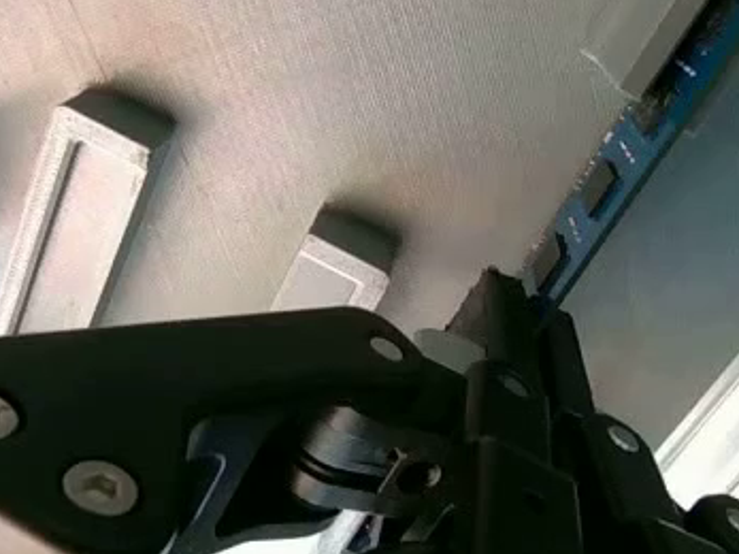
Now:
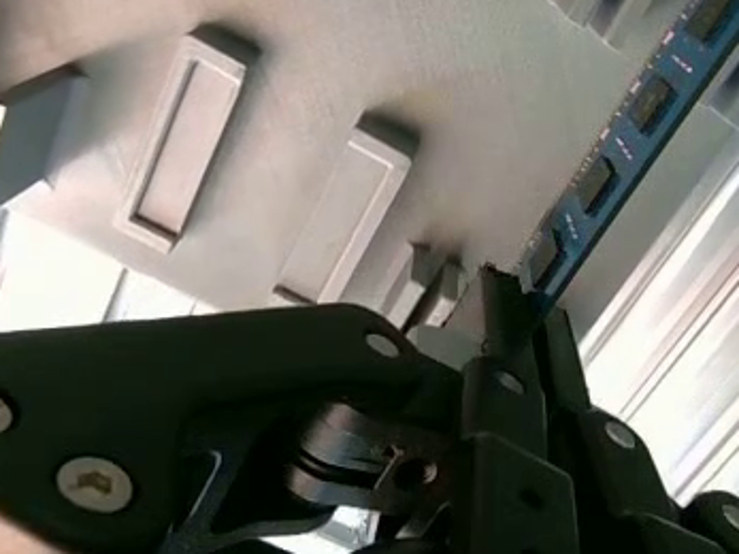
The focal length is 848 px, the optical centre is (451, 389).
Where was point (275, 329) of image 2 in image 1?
on the gripper
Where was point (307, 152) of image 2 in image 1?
[247, 257]
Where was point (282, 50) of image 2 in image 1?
[206, 120]
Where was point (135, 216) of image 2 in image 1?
hidden
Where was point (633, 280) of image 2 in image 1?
[690, 415]
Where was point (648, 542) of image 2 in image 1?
on the gripper
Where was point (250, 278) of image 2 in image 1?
hidden
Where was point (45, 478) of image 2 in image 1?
on the gripper
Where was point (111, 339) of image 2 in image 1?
on the gripper
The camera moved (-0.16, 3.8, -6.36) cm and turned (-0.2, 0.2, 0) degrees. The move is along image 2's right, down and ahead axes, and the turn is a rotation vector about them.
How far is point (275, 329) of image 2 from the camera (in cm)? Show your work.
Match in image 1: it moves with the camera, so can't triangulate
Depth ≈ 11.0 cm
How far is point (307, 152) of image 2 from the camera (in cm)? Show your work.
Match in image 1: (247, 257)
Lens distortion: small
With the camera's turn undone = (247, 257) rotated by (0.2, -0.2, 0) degrees = (244, 254)
Disparity in y = 254 − 152 = 102 px
Pixels from centre = 254 − 389 = -135 px
Depth = (focal length × move down − pixels from centre × move ahead) ÷ disparity = (848 × 3.8 − (-135) × (-6.36)) ÷ 102 = (3222.4 − 858.6) ÷ 102 = 2363.8 ÷ 102 = 23.2 cm
